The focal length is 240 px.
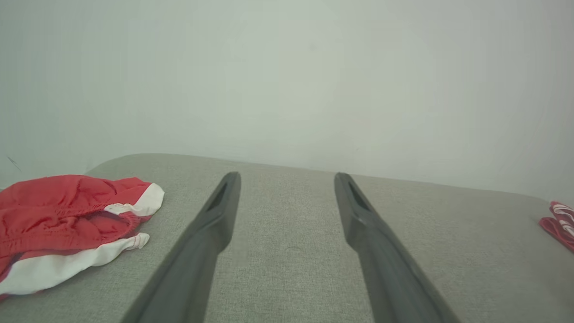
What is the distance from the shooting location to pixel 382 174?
2.317 ft

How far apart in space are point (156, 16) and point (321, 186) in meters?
0.541

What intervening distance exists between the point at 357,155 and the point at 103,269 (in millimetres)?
617

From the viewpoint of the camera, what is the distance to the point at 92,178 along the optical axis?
0.288 meters

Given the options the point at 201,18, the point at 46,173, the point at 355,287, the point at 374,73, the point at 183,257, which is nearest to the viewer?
the point at 183,257

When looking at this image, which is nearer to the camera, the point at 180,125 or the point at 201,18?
the point at 201,18

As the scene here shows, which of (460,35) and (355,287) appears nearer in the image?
(355,287)

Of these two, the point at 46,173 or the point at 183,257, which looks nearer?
the point at 183,257

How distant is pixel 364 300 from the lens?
0.221 metres

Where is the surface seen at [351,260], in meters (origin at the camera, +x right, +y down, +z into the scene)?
(0.074, 0.114, 0.264)

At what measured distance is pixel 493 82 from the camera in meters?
0.615

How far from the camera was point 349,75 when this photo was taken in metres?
0.597

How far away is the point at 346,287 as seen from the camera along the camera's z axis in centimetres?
23.2

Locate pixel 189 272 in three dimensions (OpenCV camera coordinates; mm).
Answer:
(-27, 30, 61)

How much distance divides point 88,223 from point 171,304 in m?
0.270

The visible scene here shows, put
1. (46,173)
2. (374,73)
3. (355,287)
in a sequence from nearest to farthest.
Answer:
(355,287)
(374,73)
(46,173)

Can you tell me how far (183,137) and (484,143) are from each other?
86.5cm

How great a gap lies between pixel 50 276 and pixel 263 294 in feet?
0.635

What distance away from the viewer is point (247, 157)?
0.666 meters

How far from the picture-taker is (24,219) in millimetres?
200

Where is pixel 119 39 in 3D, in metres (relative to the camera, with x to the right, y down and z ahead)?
(-0.403, -0.295, 0.544)

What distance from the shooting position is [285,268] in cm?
24.3

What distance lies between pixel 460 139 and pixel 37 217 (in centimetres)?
88.5
